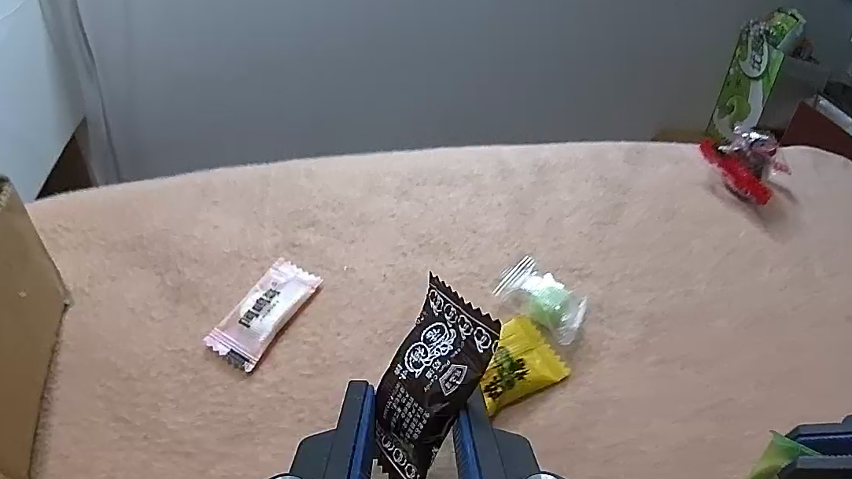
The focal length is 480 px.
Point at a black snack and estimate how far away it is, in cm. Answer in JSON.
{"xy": [443, 357], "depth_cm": 11.0}
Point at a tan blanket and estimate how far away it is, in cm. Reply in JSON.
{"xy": [735, 325], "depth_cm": 18.5}
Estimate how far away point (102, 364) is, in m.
0.15
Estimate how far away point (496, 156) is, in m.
0.26
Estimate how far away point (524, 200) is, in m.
0.23
